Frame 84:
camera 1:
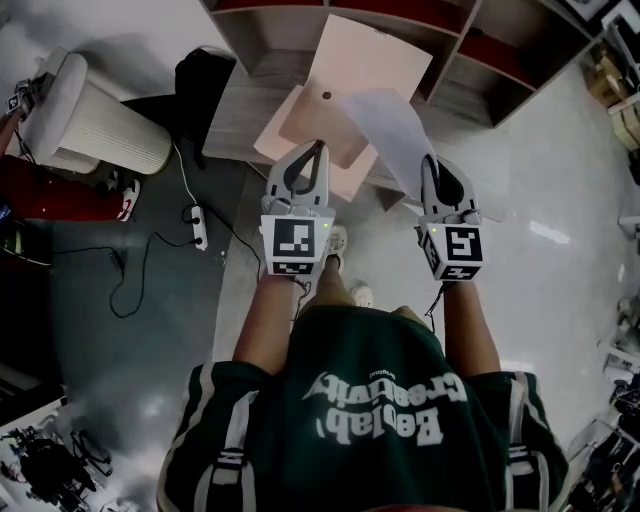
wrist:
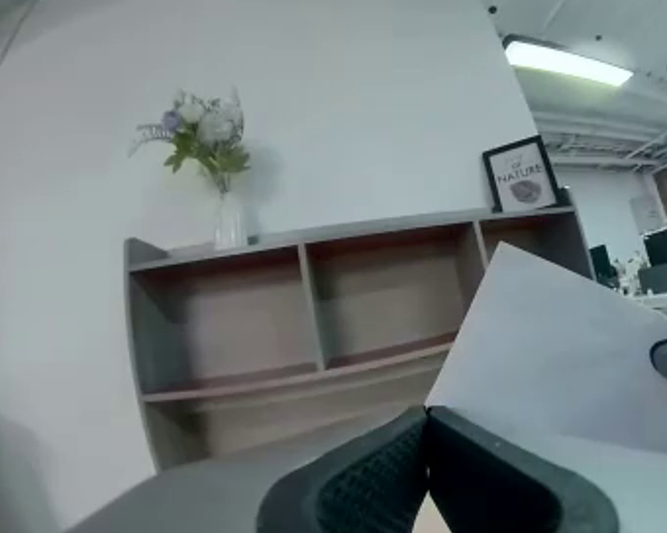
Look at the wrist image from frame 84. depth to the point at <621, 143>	302.3 centimetres
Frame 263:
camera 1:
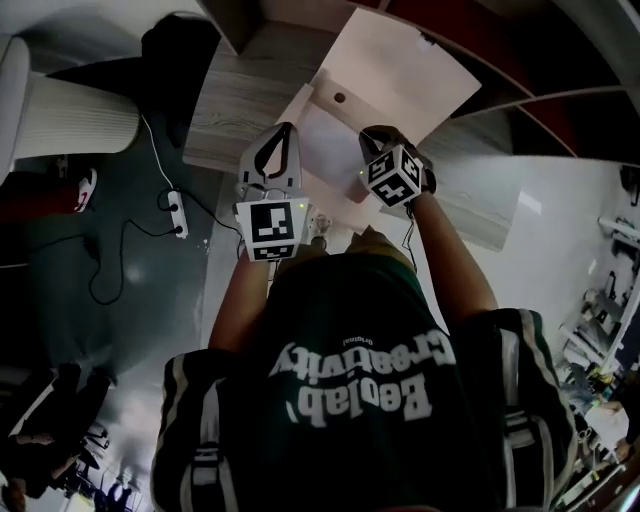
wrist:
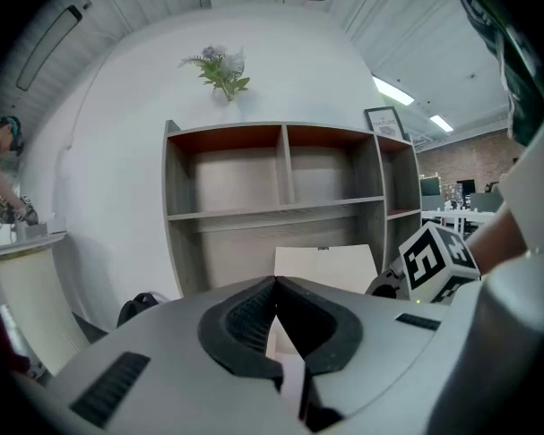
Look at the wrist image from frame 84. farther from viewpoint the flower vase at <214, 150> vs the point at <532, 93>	the point at <532, 93>
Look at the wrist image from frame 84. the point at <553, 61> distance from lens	139.7 centimetres
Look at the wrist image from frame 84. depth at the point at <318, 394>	59.3 centimetres
